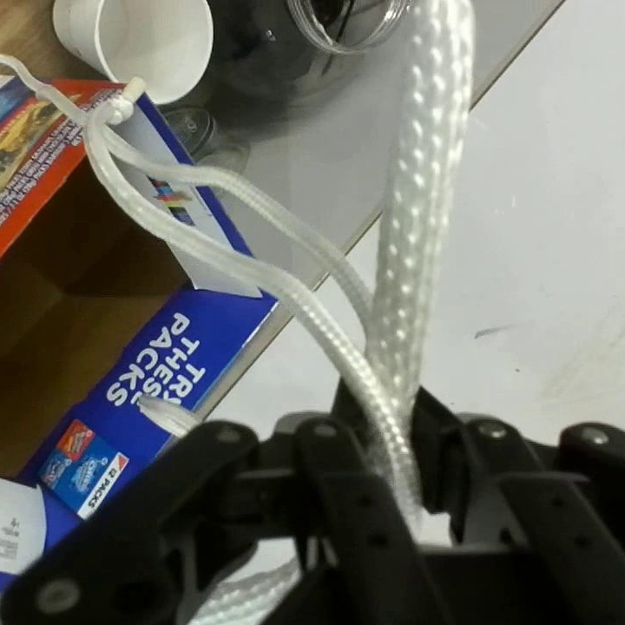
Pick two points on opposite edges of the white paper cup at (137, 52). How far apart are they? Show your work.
Actual size ≈ 9.8 cm
Edge pixels: (71, 52), (210, 52)
Size in pixels = 210 − 71 = 139 px
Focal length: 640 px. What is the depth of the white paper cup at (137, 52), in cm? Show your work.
Distance from the camera = focal length × actual size / size in pixels = 640 × 9.8 / 139 = 45.1 cm
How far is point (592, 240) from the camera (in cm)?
34.8
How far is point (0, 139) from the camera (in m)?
0.362
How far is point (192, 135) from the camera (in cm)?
53.6
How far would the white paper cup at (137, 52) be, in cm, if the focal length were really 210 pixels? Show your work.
Distance from the camera = focal length × actual size / size in pixels = 210 × 9.8 / 139 = 14.8 cm
